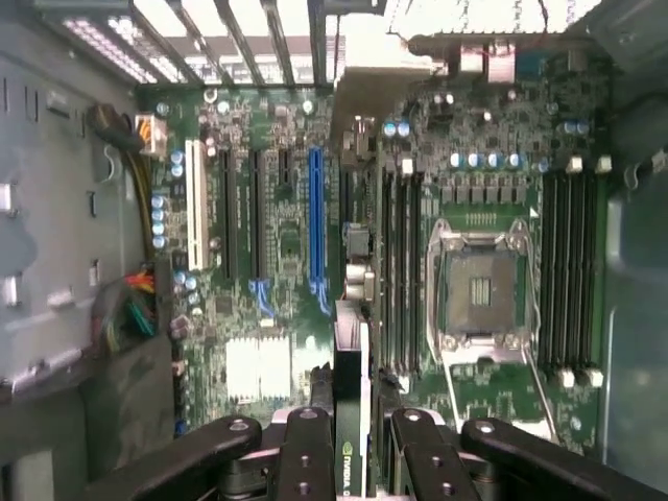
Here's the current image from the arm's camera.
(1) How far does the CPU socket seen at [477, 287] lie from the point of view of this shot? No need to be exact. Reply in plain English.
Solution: The distance from the camera to the CPU socket seen at [477, 287] is 0.29 meters.
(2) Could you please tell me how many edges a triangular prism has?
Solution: A triangular prism has nine edges.
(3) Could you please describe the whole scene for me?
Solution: This is a view from above into a computer housing, with a green circuit board full of slots, chips and small components. A black gripper reaches in from the bottom edge, holding a slim card upright between its fingers. Grey metal walls run along both sides, and bright light comes through the vents at the top.
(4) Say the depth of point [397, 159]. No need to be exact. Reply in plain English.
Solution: Along the camera's viewing axis, point [397, 159] is 0.29 meters out.
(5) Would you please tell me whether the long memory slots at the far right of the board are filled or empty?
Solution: The memory slots at the far right look empty.
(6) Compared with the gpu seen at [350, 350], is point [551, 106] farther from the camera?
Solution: yep
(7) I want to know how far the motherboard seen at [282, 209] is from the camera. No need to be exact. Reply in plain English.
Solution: The depth at the motherboard seen at [282, 209] is 0.29 meters.
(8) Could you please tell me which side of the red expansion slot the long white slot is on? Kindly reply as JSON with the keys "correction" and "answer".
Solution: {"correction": "There is no red expansion slot; the brightly coloured one is blue.", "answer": "The long white slot is to the left of the blue slot."}
